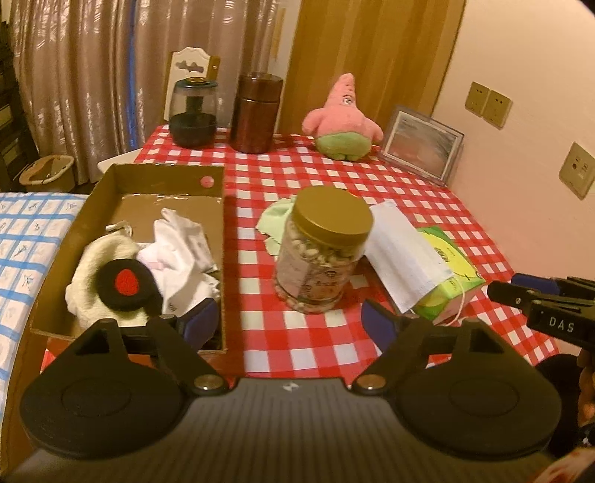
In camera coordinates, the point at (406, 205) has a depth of 24 in.
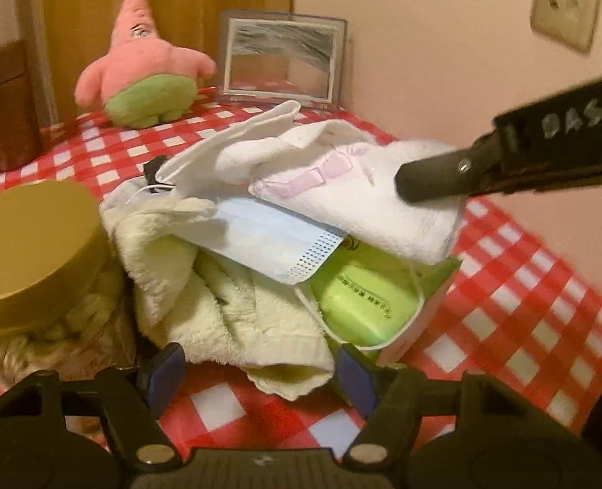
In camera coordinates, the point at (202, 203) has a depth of 7 in.
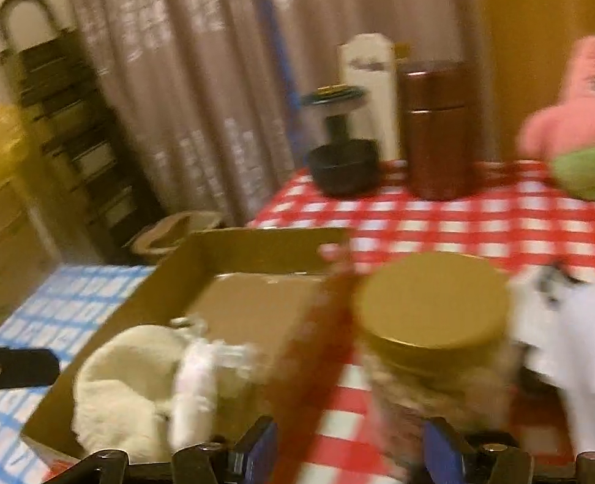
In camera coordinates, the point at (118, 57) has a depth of 80 in.
